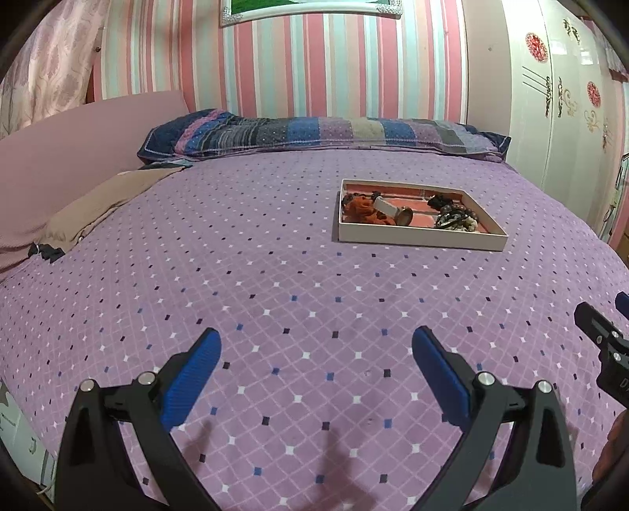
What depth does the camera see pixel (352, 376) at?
20.6 cm
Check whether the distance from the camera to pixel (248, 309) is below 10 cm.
no
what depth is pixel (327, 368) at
21.5 cm
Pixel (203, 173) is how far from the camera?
88.6 cm
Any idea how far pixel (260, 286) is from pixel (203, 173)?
79.2 cm
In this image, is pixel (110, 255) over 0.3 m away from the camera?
yes
